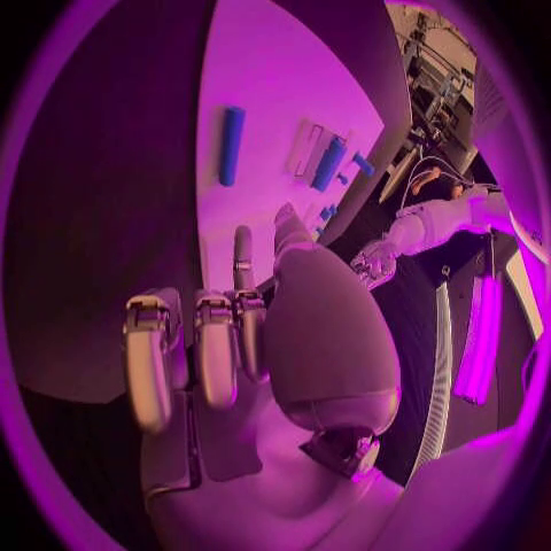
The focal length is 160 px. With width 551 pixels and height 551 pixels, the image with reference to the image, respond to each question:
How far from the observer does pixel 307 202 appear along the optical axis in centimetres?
26.0

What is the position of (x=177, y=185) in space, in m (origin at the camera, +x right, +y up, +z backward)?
(-0.075, 0.058, -0.103)

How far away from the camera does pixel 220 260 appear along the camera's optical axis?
20.6 cm

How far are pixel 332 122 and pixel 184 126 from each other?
171 millimetres

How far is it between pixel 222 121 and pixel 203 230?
0.286 feet

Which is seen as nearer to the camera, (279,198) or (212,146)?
(212,146)

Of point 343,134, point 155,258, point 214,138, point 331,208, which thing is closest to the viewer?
point 214,138

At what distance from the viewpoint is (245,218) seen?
184mm

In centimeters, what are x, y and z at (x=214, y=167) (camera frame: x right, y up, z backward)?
(-4.7, 7.1, -11.0)

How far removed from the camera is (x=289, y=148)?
0.147m

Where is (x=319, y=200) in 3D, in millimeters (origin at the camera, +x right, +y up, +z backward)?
(96, 118, -283)

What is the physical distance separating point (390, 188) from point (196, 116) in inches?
71.37

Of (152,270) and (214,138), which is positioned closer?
(214,138)

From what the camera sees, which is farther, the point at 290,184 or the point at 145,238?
the point at 290,184

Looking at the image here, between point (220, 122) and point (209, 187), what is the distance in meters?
0.046

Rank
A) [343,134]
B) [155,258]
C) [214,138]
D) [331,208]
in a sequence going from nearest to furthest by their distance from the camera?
[214,138]
[155,258]
[343,134]
[331,208]

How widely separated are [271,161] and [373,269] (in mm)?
405

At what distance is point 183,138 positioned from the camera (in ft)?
0.266

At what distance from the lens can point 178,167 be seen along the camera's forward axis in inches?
3.68

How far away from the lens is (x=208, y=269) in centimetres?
19.9

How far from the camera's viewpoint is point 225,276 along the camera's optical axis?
244 mm

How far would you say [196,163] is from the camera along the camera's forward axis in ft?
0.323

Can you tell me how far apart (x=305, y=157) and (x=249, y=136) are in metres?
0.076
